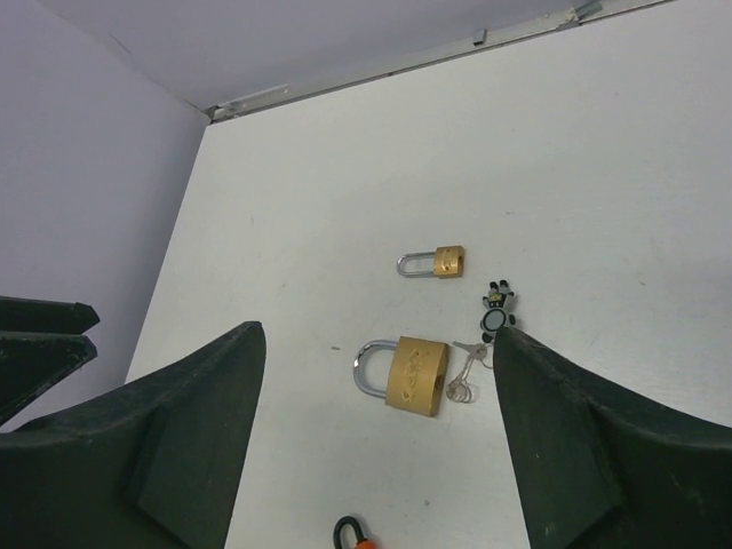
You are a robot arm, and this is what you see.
* **nearer the camera, point (391,60) or point (621,239):** point (621,239)
* **3D dist point (652,431) to point (619,118) (cm):** 44.7
* **greater camera distance (point (652,431), point (582,113)):** point (582,113)
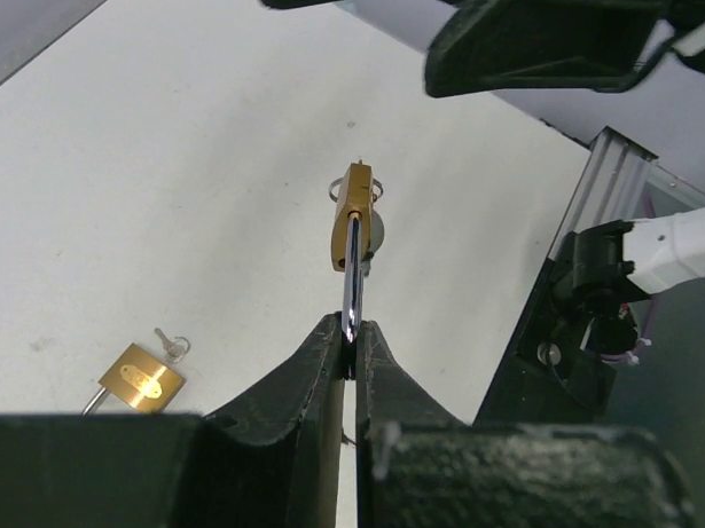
* **nearer the camera, point (320,442) or point (383,282):** point (320,442)
* **3D dist point (704,253) to point (136,361) (cm):** 55.0
* **greater camera distance (point (486,455), point (192,332)):** point (192,332)
